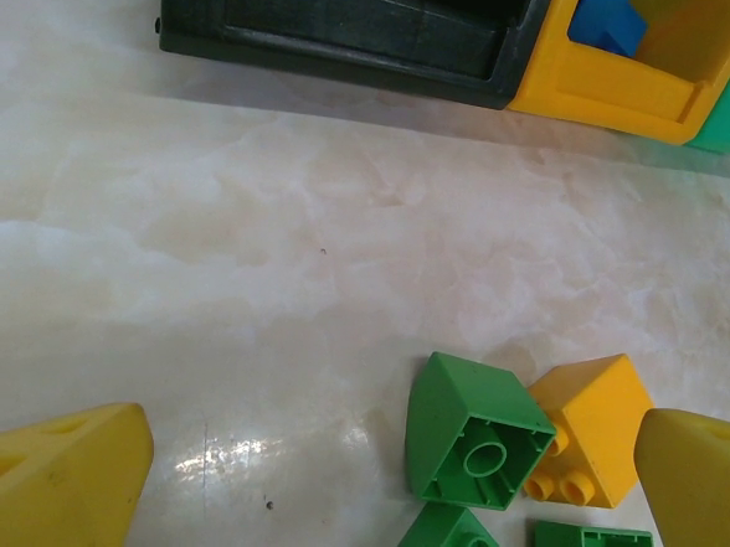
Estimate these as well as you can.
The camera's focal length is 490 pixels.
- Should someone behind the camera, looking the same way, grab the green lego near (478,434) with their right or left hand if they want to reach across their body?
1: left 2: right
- 1
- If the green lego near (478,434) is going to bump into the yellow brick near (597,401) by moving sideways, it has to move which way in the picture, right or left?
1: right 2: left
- 1
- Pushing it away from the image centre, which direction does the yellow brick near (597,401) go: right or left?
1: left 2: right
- 2
